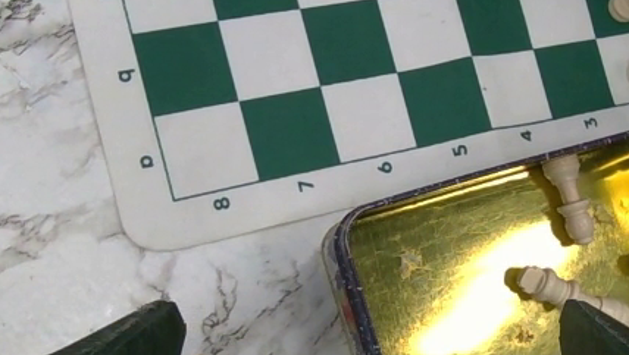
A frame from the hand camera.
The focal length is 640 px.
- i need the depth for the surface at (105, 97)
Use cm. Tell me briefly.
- Relative to the camera, the surface at (105, 97) sits at a depth of 28.2 cm.
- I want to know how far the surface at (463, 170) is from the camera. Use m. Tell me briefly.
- The camera is separated from the surface at (463, 170) by 0.294 m.
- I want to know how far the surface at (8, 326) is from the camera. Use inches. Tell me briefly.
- In camera coordinates, the surface at (8, 326) has a depth of 10.4 in.
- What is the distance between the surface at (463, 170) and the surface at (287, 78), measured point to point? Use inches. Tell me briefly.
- Measured in 3D, the distance from the surface at (463, 170) to the surface at (287, 78) is 3.6 in.
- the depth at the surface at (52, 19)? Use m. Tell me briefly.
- From the viewpoint of this photo, the surface at (52, 19) is 0.287 m away.
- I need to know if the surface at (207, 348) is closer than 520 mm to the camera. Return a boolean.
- true
